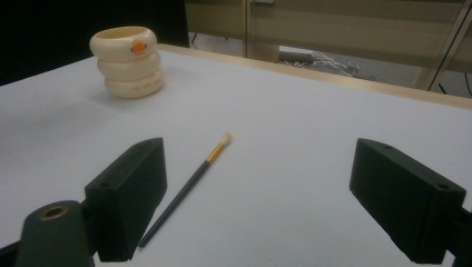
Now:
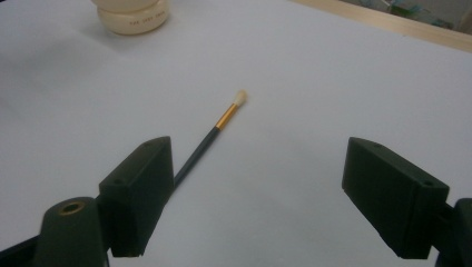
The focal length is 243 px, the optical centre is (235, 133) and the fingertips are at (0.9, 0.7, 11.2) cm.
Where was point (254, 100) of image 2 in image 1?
[239, 140]
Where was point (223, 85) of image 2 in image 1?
[211, 130]
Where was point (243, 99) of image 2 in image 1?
[228, 140]
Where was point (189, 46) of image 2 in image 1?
[182, 104]
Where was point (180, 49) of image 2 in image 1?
[174, 107]
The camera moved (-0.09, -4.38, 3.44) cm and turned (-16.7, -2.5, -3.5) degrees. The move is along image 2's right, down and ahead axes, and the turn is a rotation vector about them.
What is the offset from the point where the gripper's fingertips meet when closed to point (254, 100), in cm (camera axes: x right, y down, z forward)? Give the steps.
In image 1: (239, 140)
Lens distortion: small
Corrected for the turn = (239, 140) rotated by (16.7, 2.5, 3.5) degrees = (252, 68)
Parallax in y = 68 - 100 = -32 px
Pixels from centre = 68 - 133 = -65 px
Depth = (focal length * move down - pixels from centre * move ahead) / parallax = (243 * (-4.38) - (-65) * 3.44) / (-32) = (-1064.34 - (-223.6)) / (-32) = -840.74 / (-32) = 26.3 cm
Right of the camera = (x - centre x) * depth / focal length = (254 - 235) * 26.3 / 243 = 2.1 cm
Down from the camera = (y - centre y) * depth / focal length = (100 - 133) * 26.3 / 243 = -3.6 cm
Offset = (right, down, depth) - fingertips = (2.1, -3.6, 26.3) - (0.9, 0.7, 11.2) = (1.2, -4.3, 15.1) cm
Would the fingertips close on that exact spot? no
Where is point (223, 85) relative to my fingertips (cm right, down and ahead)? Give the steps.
In image 1: (211, 130)
Lens distortion: small
Corrected for the turn = (211, 130) rotated by (16.7, 2.5, 3.5) degrees = (223, 56)
Parallax in y = 56 - 85 = -29 px
Pixels from centre = 56 - 133 = -77 px
Depth = (focal length * move down - pixels from centre * move ahead) / parallax = (243 * (-4.38) - (-77) * 3.44) / (-29) = (-1064.34 - (-264.88)) / (-29) = -799.46 / (-29) = 27.6 cm
Right of the camera = (x - centre x) * depth / focal length = (223 - 235) * 27.6 / 243 = -1.4 cm
Down from the camera = (y - centre y) * depth / focal length = (85 - 133) * 27.6 / 243 = -5.5 cm
Offset = (right, down, depth) - fingertips = (-1.4, -5.5, 27.6) - (0.9, 0.7, 11.2) = (-2.3, -6.2, 16.4) cm
Would the fingertips close on that exact spot? no
